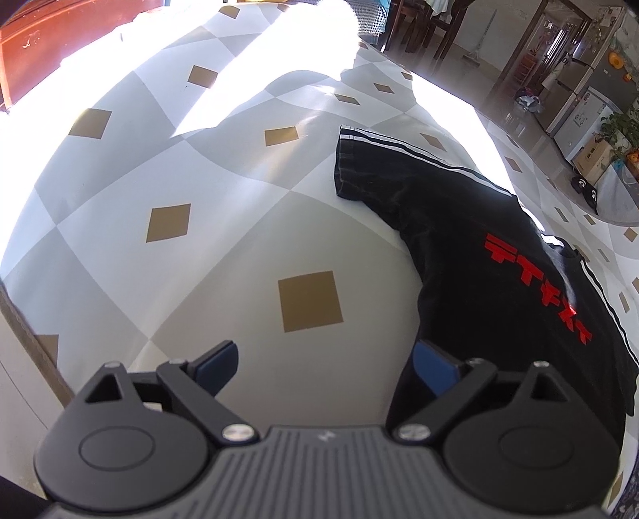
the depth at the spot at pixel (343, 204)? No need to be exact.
27 centimeters
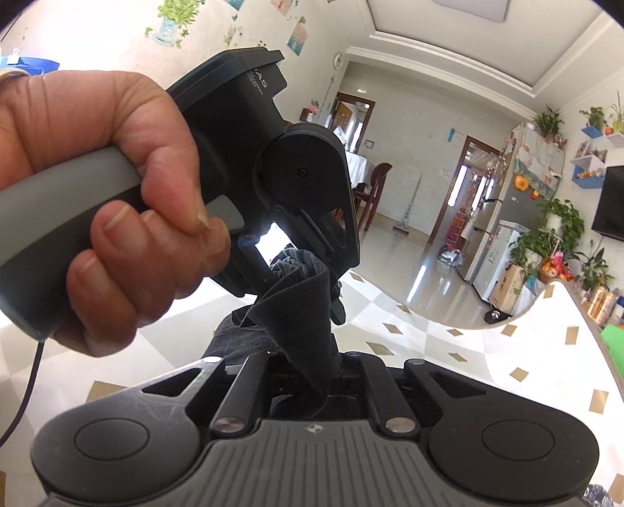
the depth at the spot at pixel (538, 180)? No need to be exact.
220 centimeters
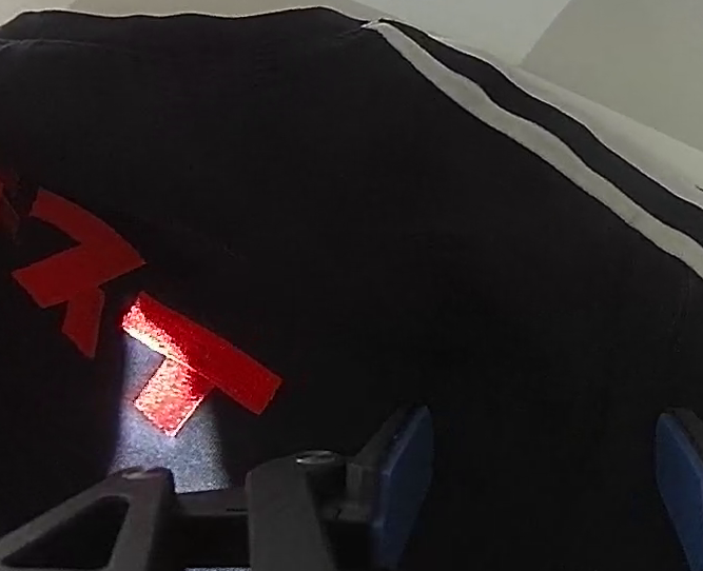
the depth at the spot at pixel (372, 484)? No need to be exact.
10 centimeters
